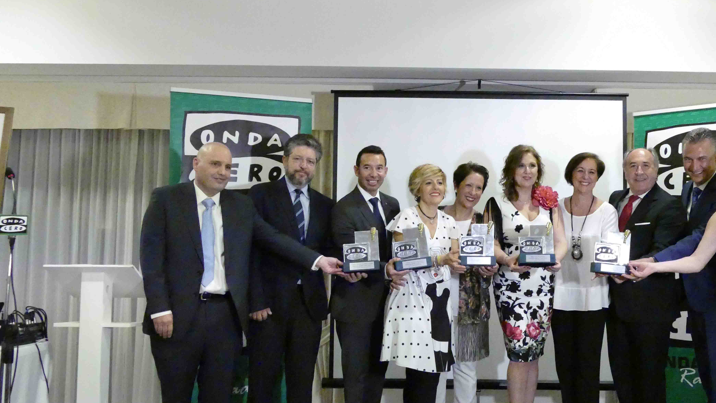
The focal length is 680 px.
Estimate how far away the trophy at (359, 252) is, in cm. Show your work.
Endpoints: (362, 231), (362, 271)
Real size ≈ 20.9 cm
Size in the image = 271 - 231 = 40 px
Depth = focal length × real size / size in the image = 680 × 20.9 / 40 = 355.3 cm
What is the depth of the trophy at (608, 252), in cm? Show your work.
Endpoints: (610, 231), (610, 274)
Real size ≈ 22.7 cm
Size in the image = 274 - 231 = 43 px
Depth = focal length × real size / size in the image = 680 × 22.7 / 43 = 359.0 cm
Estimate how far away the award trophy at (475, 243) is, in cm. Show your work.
Endpoints: (477, 223), (477, 266)
Real size ≈ 22.4 cm
Size in the image = 266 - 223 = 43 px
Depth = focal length × real size / size in the image = 680 × 22.4 / 43 = 354.2 cm
